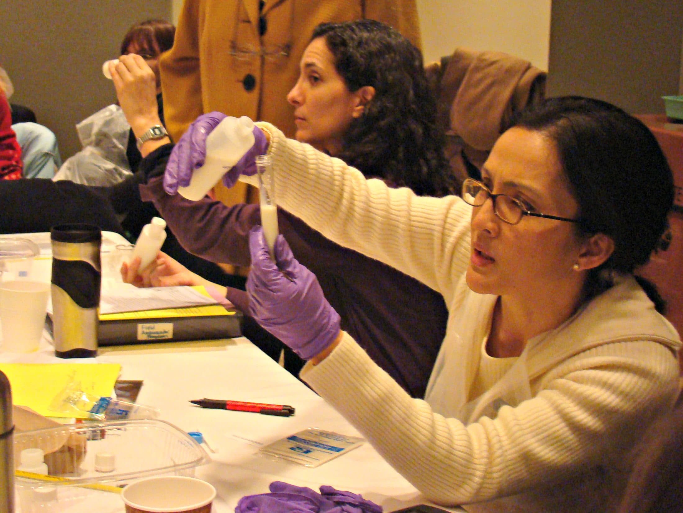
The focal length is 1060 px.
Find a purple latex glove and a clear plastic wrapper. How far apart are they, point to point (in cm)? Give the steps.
Purple latex glove: at (289, 298), depth ≈ 123.4 cm
Clear plastic wrapper: at (97, 405), depth ≈ 128.7 cm
Gap across the image ≈ 26.8 cm
Depth gap = 128.7 - 123.4 = 5.3 cm
Distance = √(gap across the image² + depth gap²) = √(26.8² + 5.3²) = 27.3 cm
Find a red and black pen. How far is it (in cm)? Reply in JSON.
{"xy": [246, 407], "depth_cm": 133.8}
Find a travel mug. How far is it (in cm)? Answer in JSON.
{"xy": [75, 288], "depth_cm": 144.5}
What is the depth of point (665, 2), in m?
1.885
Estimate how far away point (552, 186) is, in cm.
128.3
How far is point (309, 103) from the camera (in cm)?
191.5
